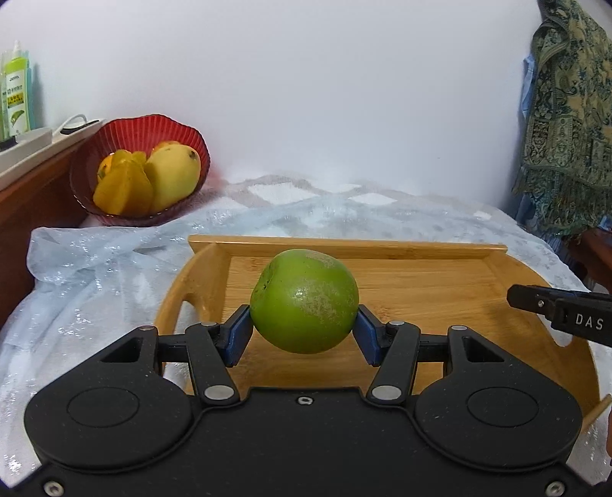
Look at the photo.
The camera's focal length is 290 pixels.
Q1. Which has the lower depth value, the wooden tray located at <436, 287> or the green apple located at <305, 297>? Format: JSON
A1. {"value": "green apple"}

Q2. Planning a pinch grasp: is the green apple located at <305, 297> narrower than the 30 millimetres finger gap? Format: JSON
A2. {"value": false}

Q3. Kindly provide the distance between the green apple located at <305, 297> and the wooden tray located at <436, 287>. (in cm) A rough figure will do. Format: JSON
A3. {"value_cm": 19}

